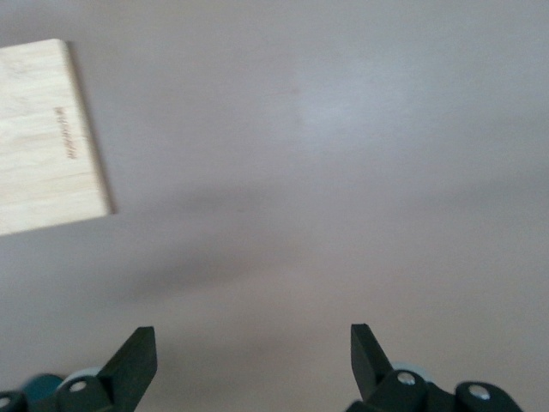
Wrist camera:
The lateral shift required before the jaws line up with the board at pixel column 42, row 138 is 0.304 m to the left.
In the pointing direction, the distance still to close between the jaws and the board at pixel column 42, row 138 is 0.300 m.
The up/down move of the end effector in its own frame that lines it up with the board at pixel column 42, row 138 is 0.119 m up.
